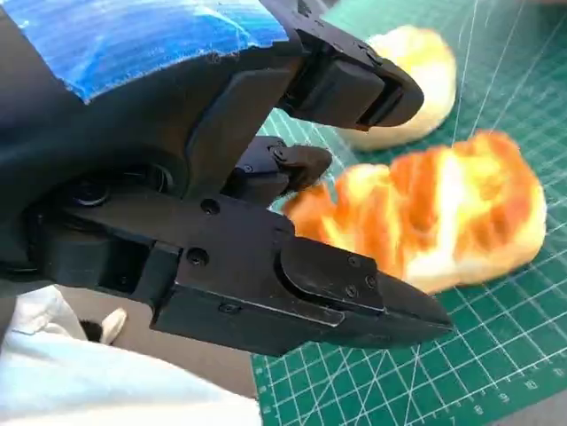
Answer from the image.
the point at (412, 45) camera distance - 20cm
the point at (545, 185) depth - 15cm
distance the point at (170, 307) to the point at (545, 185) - 17cm
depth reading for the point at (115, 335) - 154cm
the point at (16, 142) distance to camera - 5cm
